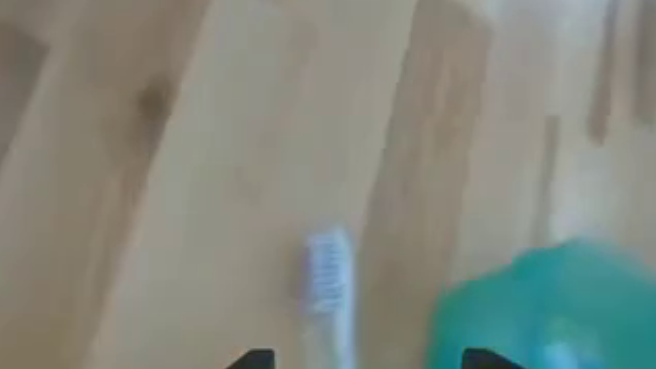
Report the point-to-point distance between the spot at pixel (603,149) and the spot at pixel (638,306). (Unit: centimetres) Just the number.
10.8
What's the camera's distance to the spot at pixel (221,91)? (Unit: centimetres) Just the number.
25.9
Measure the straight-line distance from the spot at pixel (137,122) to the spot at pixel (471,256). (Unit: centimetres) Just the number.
15.7
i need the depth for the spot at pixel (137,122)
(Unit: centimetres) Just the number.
23.9
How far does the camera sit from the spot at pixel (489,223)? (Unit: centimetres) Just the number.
31.3
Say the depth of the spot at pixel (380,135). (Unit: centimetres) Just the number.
29.3
